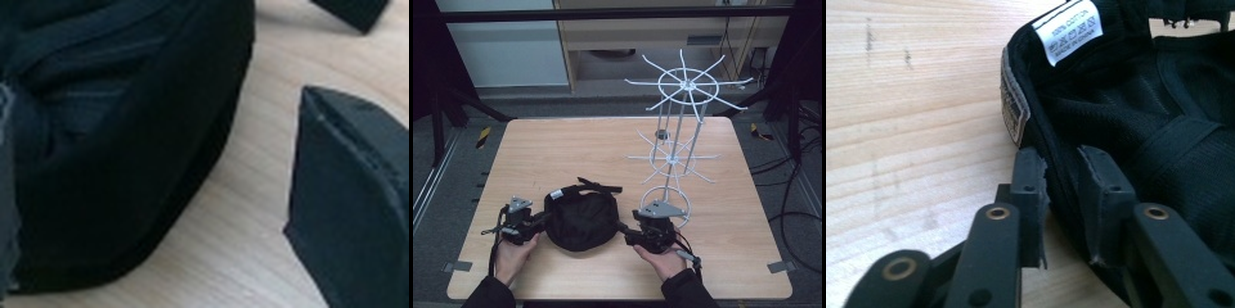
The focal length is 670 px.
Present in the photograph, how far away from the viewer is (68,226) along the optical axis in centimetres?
16.3

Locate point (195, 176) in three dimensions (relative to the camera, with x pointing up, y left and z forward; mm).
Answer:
(-7, 4, 211)

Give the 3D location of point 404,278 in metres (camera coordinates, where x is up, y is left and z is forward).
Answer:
(-0.013, -0.021, 0.078)

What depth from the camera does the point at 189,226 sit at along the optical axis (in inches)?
8.09

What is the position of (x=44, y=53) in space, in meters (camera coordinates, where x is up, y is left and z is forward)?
(0.036, 0.058, 0.235)

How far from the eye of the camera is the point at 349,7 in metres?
0.244

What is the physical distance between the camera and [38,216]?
0.518ft

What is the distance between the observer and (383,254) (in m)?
0.082

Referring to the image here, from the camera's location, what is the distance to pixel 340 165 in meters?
0.091

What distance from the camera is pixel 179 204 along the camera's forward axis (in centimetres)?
20.7

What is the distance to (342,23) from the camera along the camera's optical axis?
252 mm

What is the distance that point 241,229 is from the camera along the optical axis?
20.5cm
